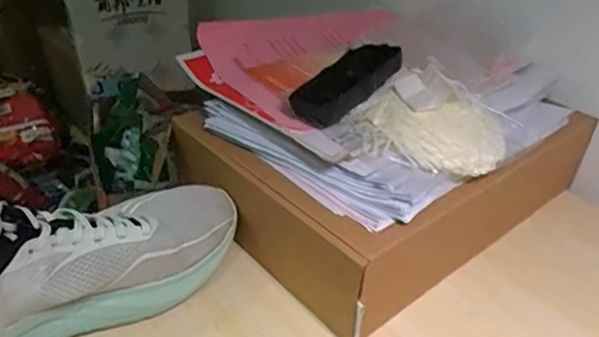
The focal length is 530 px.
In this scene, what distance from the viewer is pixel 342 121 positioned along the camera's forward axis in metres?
0.453

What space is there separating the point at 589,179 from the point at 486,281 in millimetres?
206

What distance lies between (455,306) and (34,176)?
34.74 inches

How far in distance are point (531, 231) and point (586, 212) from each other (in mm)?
80

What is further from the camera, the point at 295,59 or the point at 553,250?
the point at 295,59

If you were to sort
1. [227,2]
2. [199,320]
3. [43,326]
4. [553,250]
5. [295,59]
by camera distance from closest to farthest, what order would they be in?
[43,326], [199,320], [553,250], [295,59], [227,2]

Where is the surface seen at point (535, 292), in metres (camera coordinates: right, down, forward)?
(0.204, 0.107, 0.457)

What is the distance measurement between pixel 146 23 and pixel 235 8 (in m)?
0.299

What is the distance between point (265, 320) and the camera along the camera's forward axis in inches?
16.48

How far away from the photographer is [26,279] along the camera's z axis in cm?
33.8

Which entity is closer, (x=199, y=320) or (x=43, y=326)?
(x=43, y=326)

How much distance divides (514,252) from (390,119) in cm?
18.0

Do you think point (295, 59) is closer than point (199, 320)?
No

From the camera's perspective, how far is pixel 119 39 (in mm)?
942

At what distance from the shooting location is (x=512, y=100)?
527mm

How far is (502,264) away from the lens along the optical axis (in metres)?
0.482

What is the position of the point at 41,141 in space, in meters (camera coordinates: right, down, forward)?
(-0.499, -0.052, 1.021)

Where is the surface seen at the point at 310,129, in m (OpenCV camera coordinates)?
(0.009, -0.033, 0.444)

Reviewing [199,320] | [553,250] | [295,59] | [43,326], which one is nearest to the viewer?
[43,326]

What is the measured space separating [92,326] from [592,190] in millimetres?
514

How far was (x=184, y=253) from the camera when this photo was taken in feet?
1.337

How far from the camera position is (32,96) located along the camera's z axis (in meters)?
1.034

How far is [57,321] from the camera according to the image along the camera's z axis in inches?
14.50
